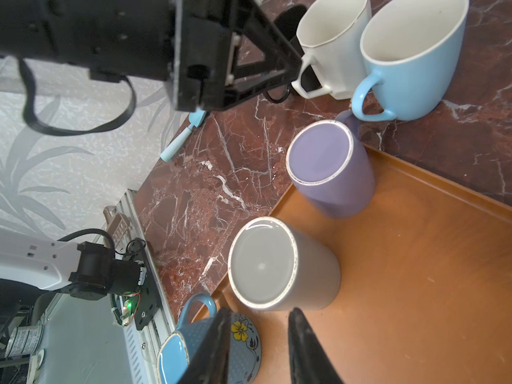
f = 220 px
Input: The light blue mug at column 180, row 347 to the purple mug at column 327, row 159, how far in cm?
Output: 24
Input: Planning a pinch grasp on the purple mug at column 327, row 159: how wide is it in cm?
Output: 8
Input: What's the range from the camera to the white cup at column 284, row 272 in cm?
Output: 18
